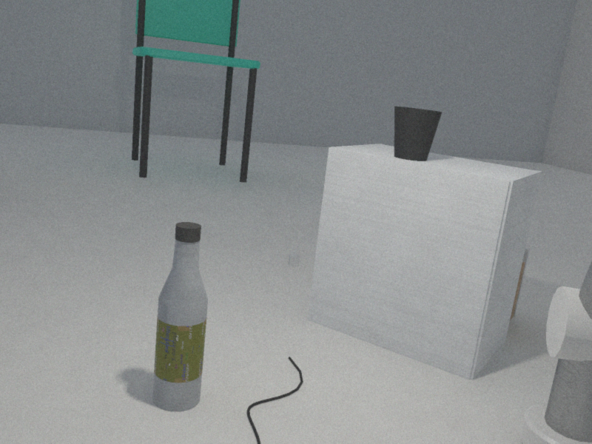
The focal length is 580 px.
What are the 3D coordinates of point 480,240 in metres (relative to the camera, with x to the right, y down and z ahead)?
(0.268, 0.026, 0.845)

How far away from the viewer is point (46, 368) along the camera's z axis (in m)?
0.78

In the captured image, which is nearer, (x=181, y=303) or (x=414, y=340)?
(x=181, y=303)

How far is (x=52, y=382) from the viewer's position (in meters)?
0.75

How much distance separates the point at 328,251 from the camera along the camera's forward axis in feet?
3.26

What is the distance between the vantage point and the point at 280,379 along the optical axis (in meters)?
0.82

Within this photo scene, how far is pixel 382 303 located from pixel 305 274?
353 mm

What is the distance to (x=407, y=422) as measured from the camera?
0.75m

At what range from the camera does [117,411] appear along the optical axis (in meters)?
0.70

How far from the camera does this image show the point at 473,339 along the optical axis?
0.87m

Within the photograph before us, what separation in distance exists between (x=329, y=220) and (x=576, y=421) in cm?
46.8

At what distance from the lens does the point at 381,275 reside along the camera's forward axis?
0.94 metres

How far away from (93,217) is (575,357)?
4.009 feet

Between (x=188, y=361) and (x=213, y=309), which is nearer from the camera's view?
(x=188, y=361)

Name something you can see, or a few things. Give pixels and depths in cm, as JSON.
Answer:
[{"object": "bottle", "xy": [181, 326], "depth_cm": 69.0}, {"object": "cup", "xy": [414, 132], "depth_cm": 90.2}]

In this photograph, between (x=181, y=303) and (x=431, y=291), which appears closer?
(x=181, y=303)

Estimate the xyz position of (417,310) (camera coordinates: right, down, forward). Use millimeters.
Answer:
(192, 139, 916)

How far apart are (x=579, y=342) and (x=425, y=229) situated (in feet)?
0.95
